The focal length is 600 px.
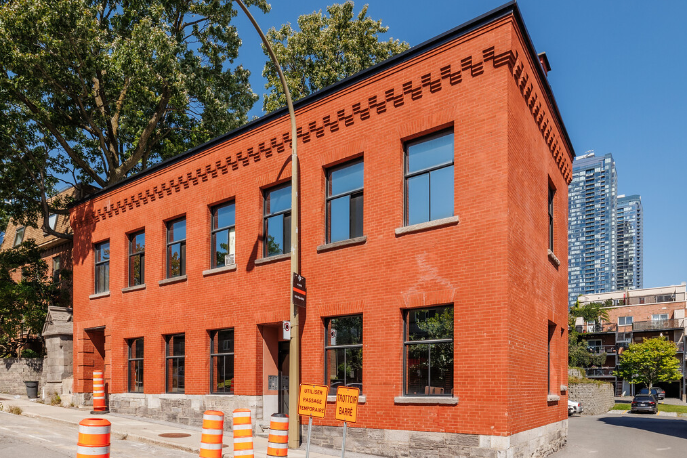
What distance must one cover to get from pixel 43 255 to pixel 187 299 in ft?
69.1

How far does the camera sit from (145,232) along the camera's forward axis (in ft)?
71.0

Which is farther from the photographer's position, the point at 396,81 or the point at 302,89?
the point at 302,89

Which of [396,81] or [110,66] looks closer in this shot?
[396,81]

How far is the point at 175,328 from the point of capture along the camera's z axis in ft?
64.4

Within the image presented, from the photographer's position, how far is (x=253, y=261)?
17.4 metres

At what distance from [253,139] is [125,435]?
8.85 metres

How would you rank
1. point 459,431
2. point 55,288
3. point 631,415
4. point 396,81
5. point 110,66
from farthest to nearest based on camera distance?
point 631,415, point 55,288, point 110,66, point 396,81, point 459,431

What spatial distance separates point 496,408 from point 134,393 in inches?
551

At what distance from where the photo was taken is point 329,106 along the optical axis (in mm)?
15905

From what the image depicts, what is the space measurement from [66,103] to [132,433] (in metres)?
19.7

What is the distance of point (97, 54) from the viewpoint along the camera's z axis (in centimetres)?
2703

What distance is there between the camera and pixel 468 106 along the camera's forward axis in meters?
13.3

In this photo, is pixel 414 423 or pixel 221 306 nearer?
pixel 414 423

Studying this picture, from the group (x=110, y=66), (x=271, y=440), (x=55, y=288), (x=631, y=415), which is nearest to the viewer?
(x=271, y=440)

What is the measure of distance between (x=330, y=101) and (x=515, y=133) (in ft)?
16.4

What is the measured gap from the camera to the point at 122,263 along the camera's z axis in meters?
22.3

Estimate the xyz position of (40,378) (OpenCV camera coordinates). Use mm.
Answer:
(-14005, 6901, 27557)

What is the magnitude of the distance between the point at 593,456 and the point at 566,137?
9.64 metres

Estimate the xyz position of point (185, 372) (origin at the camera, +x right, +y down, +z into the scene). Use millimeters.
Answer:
(-5066, 4589, 19174)

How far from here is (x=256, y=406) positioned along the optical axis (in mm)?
16833

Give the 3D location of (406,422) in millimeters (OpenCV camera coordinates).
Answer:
(1362, 4205, 13074)

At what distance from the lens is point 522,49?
45.1ft
